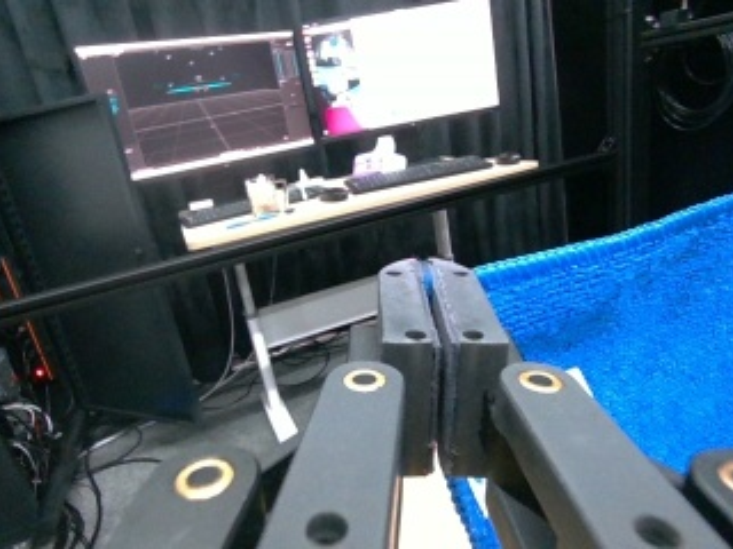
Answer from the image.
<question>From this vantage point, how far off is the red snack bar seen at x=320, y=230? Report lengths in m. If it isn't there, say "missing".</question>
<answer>missing</answer>
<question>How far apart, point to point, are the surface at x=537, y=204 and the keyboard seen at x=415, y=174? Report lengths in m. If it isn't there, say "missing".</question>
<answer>1.27 m</answer>
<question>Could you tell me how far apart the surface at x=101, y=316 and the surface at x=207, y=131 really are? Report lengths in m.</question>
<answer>0.67 m</answer>
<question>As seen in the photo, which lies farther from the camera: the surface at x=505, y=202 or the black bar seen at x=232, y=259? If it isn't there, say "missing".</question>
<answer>the surface at x=505, y=202</answer>
